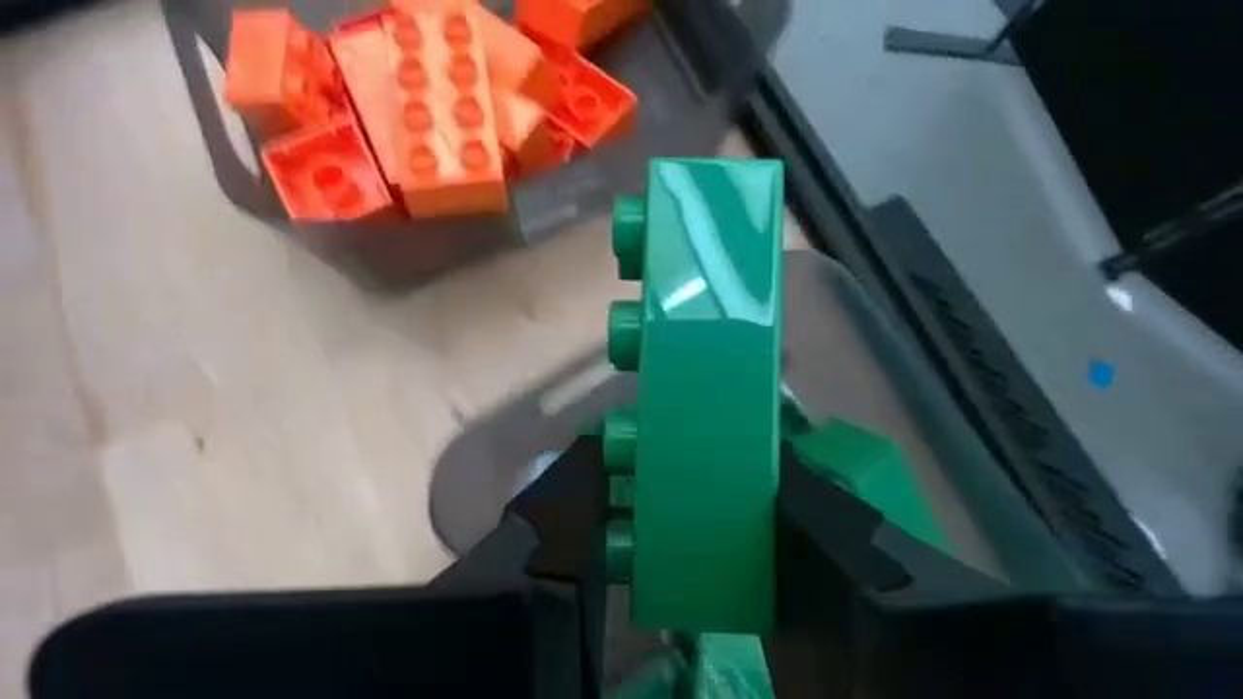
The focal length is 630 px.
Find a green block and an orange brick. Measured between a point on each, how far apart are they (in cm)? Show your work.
Green block: at (696, 336), depth ≈ 8.3 cm
Orange brick: at (317, 162), depth ≈ 20.7 cm
Gap in the image plane ≈ 12.7 cm
Depth gap = 20.7 − 8.3 = 12.4 cm
Distance = √(gap in the image plane² + depth gap²) = √(12.7² + 12.4²) = 17.7 cm
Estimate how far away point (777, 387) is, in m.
0.08
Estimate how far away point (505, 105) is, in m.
0.22
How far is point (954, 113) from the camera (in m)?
1.06
